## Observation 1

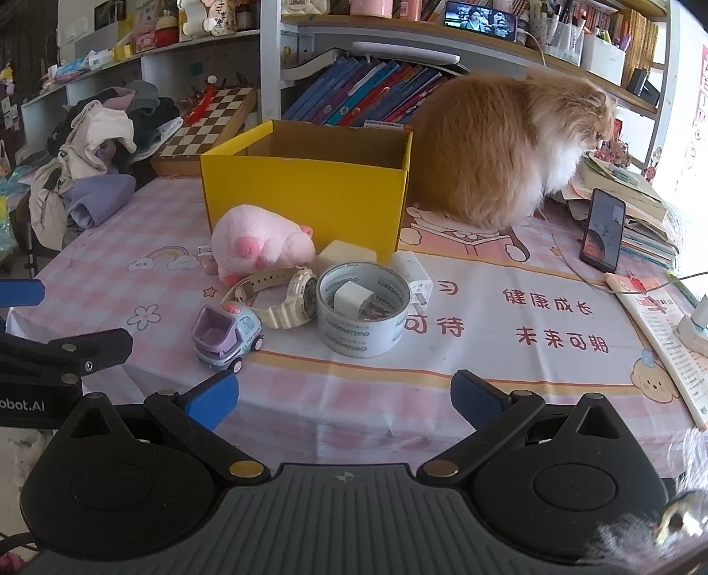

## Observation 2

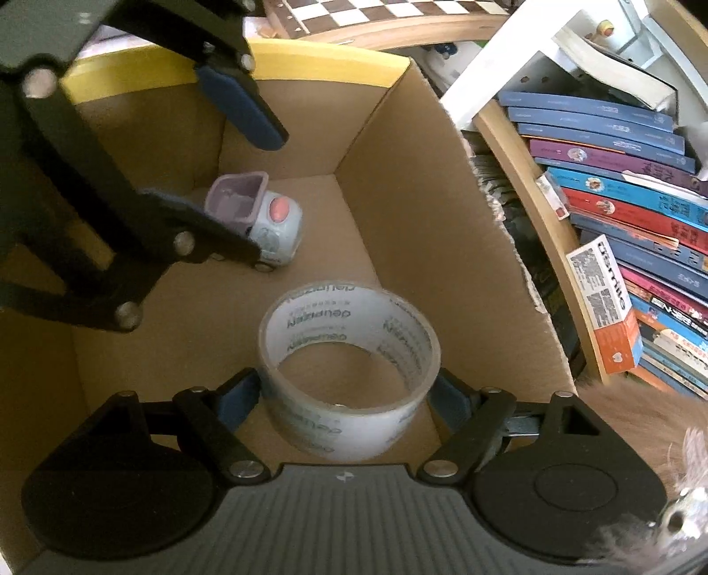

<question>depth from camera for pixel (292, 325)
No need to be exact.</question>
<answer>Its depth is about 0.15 meters.</answer>
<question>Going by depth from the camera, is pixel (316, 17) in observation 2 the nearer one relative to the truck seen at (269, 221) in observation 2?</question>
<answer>No.</answer>
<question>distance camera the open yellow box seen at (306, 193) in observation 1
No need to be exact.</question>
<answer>Its depth is about 0.34 meters.</answer>
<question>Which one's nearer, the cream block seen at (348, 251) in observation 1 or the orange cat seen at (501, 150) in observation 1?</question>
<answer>It's the cream block.</answer>
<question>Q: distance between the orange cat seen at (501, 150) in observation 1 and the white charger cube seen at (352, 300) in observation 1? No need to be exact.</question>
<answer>Just about 0.33 meters.</answer>
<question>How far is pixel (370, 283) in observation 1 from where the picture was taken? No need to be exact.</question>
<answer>Roughly 0.32 meters from the viewpoint.</answer>
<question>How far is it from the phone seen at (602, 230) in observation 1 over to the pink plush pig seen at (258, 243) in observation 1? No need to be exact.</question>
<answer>Looks like 0.54 meters.</answer>
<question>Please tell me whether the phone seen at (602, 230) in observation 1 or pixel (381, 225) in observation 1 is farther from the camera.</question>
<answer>The phone seen at (602, 230) in observation 1 lies farther out.</answer>
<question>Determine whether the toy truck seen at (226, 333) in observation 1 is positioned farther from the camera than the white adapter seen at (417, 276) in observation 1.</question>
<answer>No.</answer>
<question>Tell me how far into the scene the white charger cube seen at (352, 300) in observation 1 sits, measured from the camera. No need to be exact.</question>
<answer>Maybe 0.30 meters.</answer>
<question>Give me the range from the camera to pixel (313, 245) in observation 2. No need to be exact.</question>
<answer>Around 0.22 meters.</answer>
